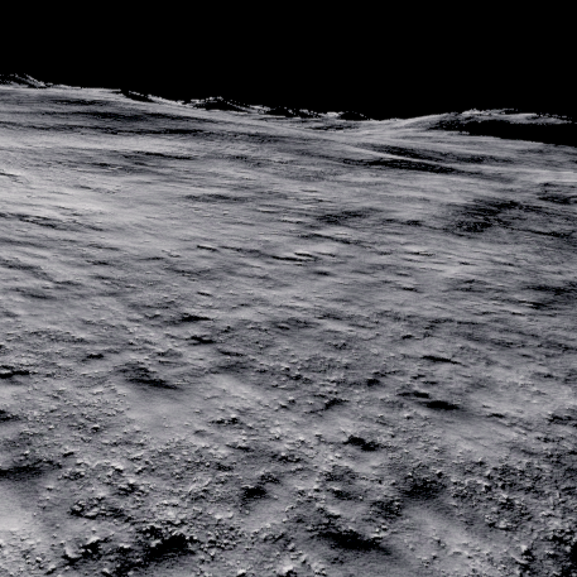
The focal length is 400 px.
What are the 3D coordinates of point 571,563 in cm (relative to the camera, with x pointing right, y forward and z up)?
(393, 599, -384)

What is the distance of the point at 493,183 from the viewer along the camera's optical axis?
46445mm

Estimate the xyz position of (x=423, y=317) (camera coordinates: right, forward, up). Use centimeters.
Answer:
(414, 1280, -87)

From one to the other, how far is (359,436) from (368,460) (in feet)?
1.76

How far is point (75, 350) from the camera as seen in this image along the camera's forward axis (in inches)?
305

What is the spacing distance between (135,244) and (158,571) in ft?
38.0

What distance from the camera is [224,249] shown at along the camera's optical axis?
15.7m

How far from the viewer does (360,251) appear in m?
18.2

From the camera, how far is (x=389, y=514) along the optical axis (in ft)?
19.9

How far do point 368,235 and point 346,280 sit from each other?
7039 mm

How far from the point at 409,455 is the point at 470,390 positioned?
10.1 feet

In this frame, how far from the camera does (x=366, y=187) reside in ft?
112

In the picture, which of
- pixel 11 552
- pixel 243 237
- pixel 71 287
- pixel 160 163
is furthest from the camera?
pixel 160 163

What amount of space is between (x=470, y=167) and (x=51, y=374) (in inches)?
2394

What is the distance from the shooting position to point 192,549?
4882 mm

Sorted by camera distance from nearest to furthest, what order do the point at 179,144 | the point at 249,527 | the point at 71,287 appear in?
the point at 249,527 → the point at 71,287 → the point at 179,144

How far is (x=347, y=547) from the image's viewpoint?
5429 millimetres

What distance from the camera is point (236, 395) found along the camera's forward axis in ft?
25.2

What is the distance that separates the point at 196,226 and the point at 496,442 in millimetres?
14138

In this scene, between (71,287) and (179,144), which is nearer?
(71,287)

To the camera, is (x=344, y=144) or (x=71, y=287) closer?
(x=71, y=287)

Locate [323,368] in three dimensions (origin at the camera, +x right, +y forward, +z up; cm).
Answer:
(77, 917, -177)
